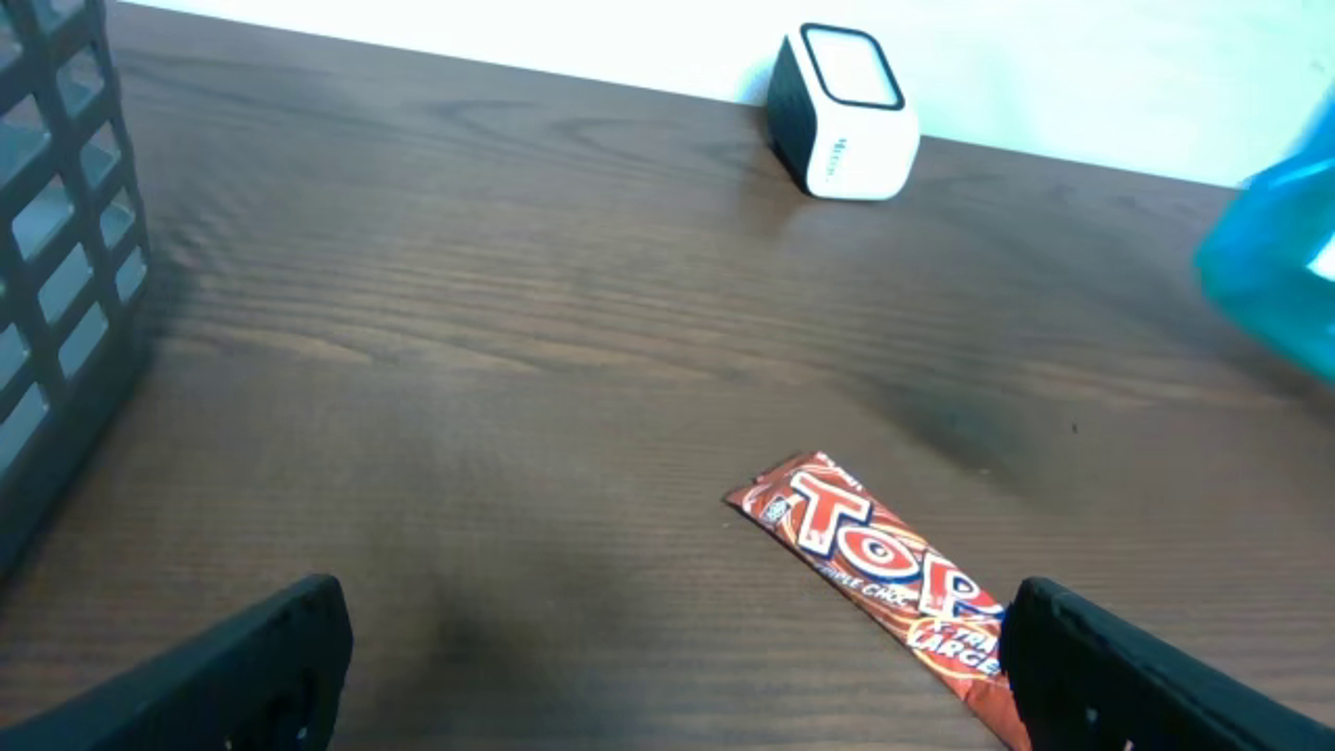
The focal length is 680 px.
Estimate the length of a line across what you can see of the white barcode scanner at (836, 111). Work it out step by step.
Real span ~ 11.1 cm
Opposite edges: (768, 111), (912, 111)
Span in the image = 912 - 768 = 144 px
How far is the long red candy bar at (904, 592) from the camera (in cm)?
27.2
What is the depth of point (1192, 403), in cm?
42.2
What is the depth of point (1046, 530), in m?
0.318
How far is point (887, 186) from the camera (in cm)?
50.5
